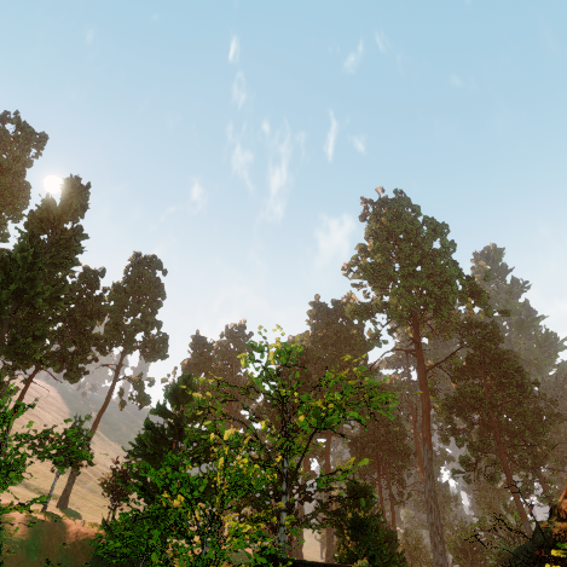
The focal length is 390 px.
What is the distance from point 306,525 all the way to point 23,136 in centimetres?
5375

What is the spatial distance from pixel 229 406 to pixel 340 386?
18.0m

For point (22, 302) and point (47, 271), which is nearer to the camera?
point (22, 302)

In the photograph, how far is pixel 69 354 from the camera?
4003cm

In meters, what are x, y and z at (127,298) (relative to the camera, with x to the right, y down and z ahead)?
(-19.85, 1.80, 47.85)

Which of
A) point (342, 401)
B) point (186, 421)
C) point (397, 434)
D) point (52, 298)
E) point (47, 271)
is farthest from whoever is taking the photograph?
point (397, 434)

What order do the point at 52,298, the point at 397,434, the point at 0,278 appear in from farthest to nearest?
the point at 397,434 → the point at 52,298 → the point at 0,278

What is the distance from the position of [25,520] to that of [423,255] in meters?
52.8

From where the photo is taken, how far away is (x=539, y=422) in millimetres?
46788

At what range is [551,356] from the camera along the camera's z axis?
78251 mm

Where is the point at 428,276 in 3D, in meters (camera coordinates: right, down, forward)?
(19.54, -1.07, 54.08)

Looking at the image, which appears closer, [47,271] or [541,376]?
[47,271]

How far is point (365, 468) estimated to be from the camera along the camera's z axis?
182 ft

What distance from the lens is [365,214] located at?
66.5 meters

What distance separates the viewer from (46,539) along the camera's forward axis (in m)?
24.8

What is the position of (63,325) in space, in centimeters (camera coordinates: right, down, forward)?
(-2414, 461, 4094)

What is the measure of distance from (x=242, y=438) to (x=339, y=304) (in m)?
48.5

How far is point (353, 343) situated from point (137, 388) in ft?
100

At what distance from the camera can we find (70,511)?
37.2 meters

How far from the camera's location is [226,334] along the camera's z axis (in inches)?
2458

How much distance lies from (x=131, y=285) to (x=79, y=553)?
29.3 meters

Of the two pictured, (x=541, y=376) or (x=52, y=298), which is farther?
(x=541, y=376)

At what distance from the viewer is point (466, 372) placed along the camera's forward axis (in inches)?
2021
